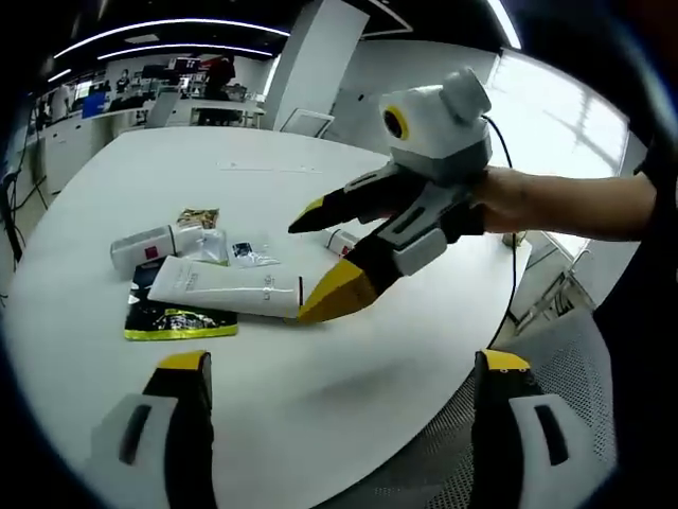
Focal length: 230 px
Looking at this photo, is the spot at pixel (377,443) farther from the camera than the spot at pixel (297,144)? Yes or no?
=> No
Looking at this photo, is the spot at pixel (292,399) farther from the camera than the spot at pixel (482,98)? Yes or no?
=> Yes
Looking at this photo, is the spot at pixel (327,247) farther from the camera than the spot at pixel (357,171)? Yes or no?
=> No
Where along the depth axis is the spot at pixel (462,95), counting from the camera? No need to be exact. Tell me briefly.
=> It's roughly 95 mm from the lens.
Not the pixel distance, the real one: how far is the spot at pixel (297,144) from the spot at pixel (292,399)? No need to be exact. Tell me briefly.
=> Around 912 mm, point to point.
